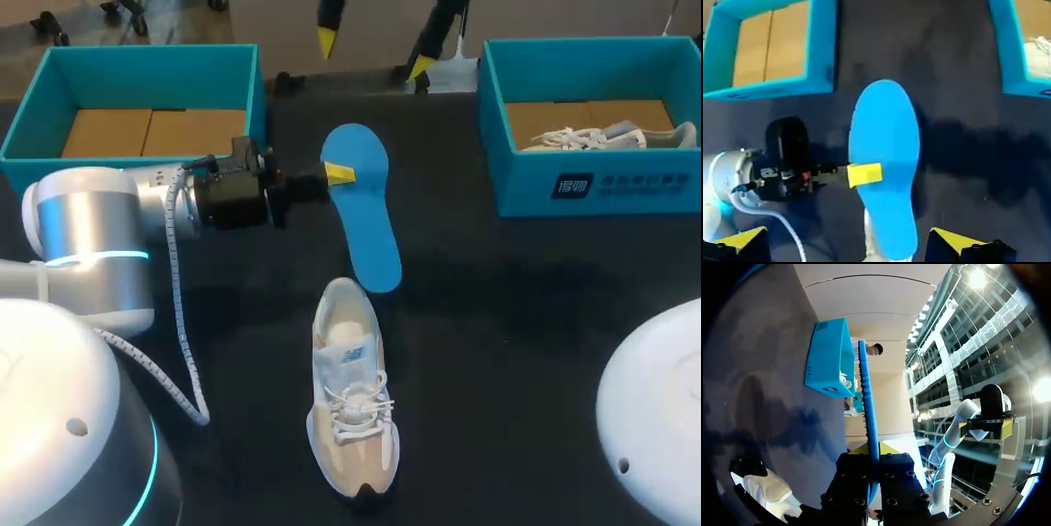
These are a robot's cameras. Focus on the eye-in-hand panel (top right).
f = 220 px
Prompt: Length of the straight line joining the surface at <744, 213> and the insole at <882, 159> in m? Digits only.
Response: 0.587

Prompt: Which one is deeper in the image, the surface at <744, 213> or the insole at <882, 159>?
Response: surface at <744, 213>

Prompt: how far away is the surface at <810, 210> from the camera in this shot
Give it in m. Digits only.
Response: 0.548

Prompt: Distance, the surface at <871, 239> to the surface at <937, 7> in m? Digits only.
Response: 0.562

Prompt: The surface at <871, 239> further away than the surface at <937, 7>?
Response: No.

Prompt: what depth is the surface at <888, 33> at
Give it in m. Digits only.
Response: 0.514

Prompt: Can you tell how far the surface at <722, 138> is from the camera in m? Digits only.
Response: 0.613

